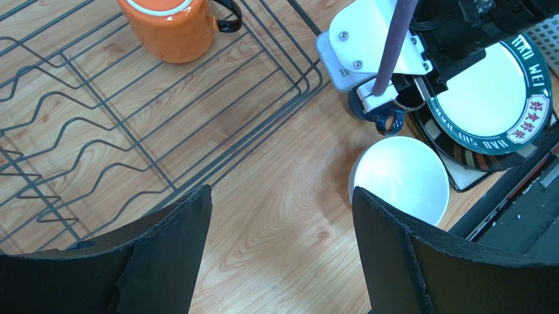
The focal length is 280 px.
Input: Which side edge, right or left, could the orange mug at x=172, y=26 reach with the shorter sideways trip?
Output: Left
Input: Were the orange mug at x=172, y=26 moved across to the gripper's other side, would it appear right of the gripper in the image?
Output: Yes
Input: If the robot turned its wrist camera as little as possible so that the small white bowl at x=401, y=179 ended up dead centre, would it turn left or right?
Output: Right
